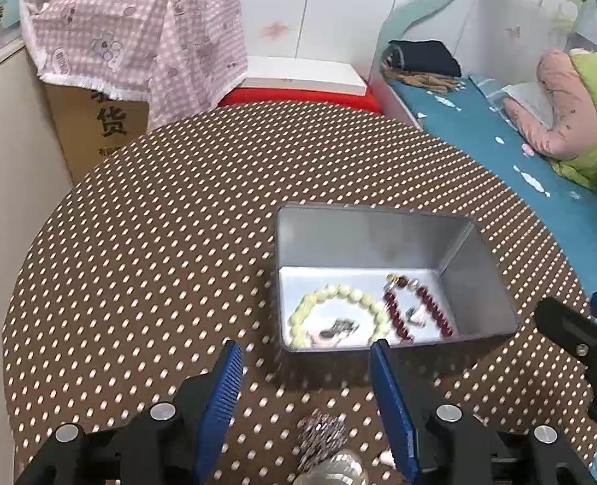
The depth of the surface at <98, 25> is 25 inches.
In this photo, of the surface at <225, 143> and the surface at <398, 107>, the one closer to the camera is the surface at <225, 143>.
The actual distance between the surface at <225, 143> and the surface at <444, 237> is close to 10 inches.
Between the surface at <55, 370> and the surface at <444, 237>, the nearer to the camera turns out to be the surface at <55, 370>.
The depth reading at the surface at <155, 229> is 11 inches.
